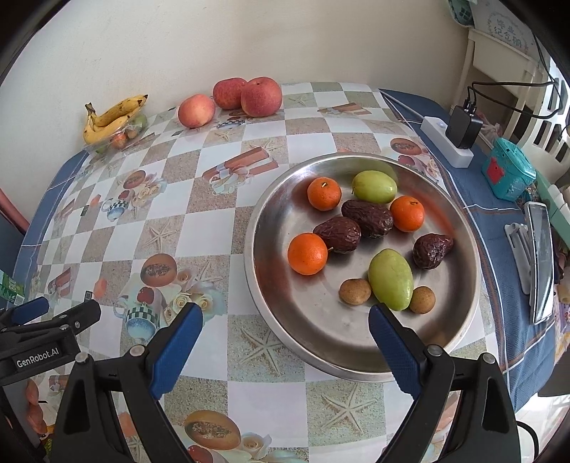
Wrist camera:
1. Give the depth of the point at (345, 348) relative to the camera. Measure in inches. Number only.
6.0
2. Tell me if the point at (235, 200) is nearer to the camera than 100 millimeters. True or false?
false
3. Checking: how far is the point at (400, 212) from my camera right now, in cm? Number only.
19.0
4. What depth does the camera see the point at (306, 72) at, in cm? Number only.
38.1
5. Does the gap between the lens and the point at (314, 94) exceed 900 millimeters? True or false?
false
